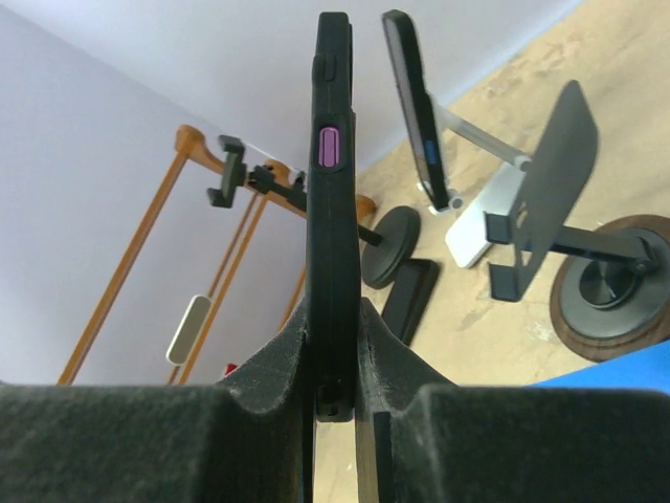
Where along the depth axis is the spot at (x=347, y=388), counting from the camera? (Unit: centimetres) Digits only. 7.6
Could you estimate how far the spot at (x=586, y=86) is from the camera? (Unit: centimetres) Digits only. 38.0
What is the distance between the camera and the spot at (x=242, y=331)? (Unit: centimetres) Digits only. 83.0
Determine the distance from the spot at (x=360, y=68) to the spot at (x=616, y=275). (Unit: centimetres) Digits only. 50.0
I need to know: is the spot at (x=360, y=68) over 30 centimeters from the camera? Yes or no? Yes.
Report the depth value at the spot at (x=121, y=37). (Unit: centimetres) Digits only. 76.7
